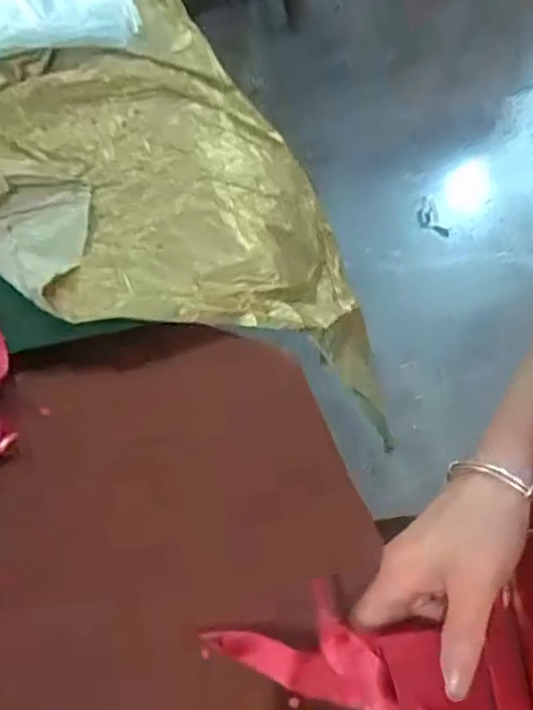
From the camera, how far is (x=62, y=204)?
1.655ft

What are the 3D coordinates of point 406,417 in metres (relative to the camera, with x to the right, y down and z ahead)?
(0.237, 0.114, 1.001)

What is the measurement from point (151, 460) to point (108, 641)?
0.147 meters

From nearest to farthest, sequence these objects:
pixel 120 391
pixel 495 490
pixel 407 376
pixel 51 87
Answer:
pixel 495 490 → pixel 120 391 → pixel 51 87 → pixel 407 376

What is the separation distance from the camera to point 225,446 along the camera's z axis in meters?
0.456

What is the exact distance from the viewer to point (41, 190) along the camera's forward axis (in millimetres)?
505

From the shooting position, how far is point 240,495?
1.517ft

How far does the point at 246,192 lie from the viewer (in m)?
0.536

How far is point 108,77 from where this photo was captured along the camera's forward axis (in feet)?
1.932

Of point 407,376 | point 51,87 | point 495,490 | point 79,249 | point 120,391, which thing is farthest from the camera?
point 407,376

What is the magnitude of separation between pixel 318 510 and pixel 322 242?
0.259m

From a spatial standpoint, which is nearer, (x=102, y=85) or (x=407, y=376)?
(x=102, y=85)

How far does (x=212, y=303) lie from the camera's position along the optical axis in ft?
1.493

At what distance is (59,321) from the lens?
440mm

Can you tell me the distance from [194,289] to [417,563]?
264 millimetres

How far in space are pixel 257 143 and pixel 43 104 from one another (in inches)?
6.81

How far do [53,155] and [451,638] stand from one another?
18.25 inches

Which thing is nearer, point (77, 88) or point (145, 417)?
point (145, 417)

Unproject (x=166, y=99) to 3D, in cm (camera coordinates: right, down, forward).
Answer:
(-7.9, -19.8, 58.7)

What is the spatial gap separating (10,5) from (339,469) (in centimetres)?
48.3

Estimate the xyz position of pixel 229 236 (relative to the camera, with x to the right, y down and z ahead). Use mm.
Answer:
(-25, -80, 506)

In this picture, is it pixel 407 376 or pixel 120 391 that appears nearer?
pixel 120 391

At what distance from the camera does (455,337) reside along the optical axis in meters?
1.125
